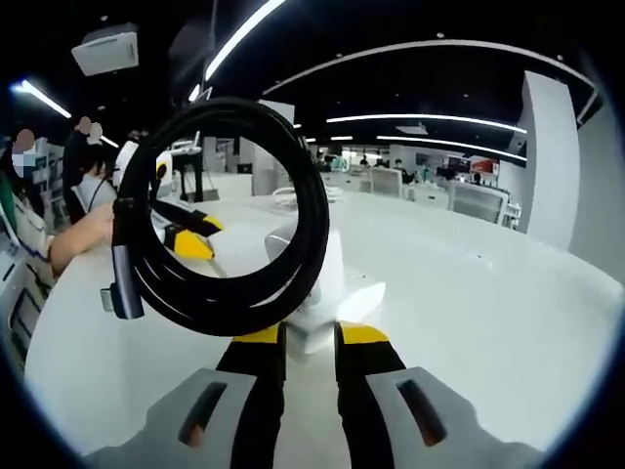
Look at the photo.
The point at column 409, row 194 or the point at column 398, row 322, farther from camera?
I'd go with the point at column 409, row 194.
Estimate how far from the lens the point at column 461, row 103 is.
Looks like 2588 millimeters.
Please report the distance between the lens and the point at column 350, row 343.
Looks like 84 millimeters.
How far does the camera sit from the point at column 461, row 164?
The depth is 3789 millimeters.
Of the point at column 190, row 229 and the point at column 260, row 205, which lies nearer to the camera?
Pretty sure it's the point at column 190, row 229.
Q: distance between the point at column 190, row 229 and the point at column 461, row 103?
About 4586 millimeters.
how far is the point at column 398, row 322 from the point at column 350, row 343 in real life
That's roughly 93 millimeters.
